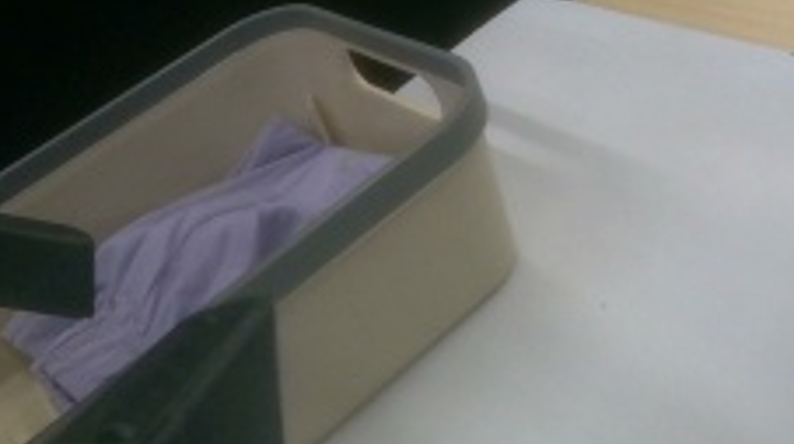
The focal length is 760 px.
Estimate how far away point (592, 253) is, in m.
0.33
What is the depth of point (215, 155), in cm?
41.1
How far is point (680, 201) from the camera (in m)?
0.33
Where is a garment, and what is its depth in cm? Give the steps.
Location: (176, 256)
Edge pixels: (32, 367), (327, 143)
Size in the image = sqrt((327 - 32)**2 + (367 - 143)**2) = 370 px
Real size ~ 18.7 cm
Distance = focal length * real size / size in the image = 760 * 18.7 / 370 = 38.4 cm
